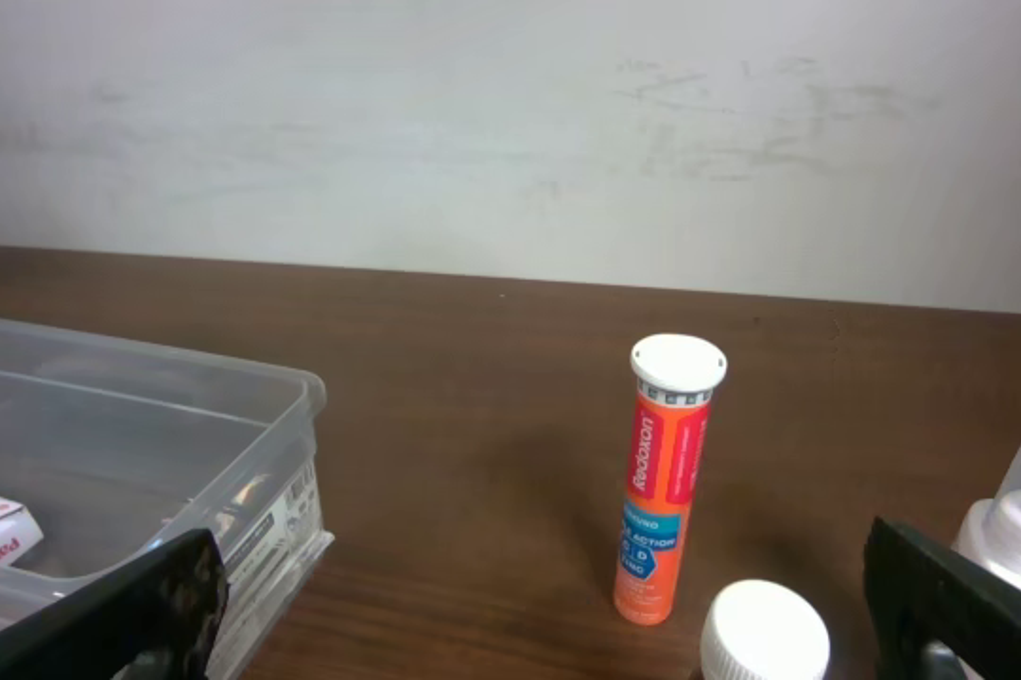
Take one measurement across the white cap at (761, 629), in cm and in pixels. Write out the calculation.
Actual span ≈ 3.0 cm
Edge pixels: (704, 629), (825, 629)
Span in the image = 825 - 704 = 121 px
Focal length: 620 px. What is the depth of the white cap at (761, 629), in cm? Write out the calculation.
Distance from the camera = focal length * actual span / span in the image = 620 * 3.0 / 121 = 15.4 cm
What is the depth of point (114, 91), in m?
0.602
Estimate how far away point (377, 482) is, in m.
0.362
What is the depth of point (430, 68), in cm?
54.3
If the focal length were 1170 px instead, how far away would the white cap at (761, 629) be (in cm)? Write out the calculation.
Distance from the camera = focal length * actual span / span in the image = 1170 * 3.0 / 121 = 29.0 cm
